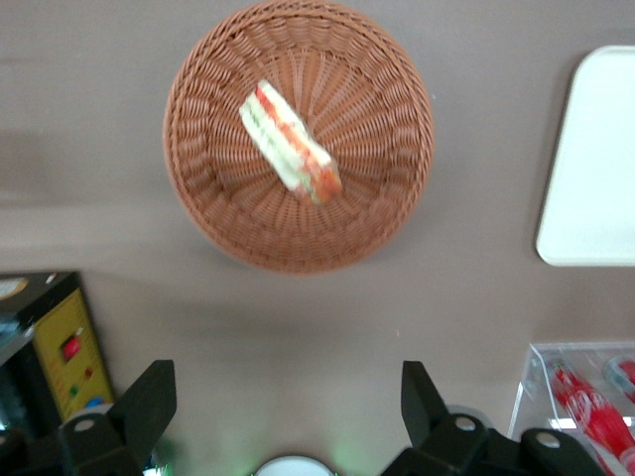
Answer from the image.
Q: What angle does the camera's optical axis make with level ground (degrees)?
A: About 69 deg.
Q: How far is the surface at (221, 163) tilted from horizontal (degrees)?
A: About 3 deg.
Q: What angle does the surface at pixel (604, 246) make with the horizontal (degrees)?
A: About 1 deg.
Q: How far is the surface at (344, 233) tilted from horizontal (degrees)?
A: About 48 deg.
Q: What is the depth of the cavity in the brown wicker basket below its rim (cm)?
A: About 5 centimetres.
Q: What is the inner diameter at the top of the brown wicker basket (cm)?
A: About 28 centimetres.
